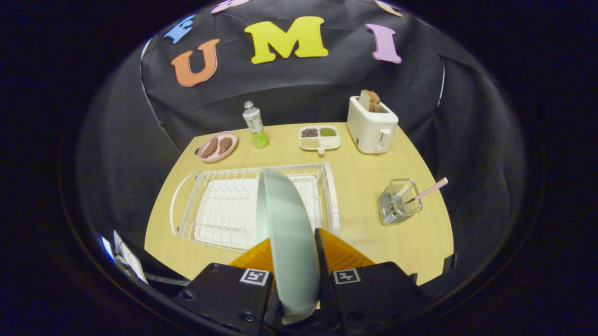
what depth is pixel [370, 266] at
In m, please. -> 0.07 m or so.
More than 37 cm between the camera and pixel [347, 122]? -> Yes
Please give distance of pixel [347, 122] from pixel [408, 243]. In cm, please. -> Around 60 cm.
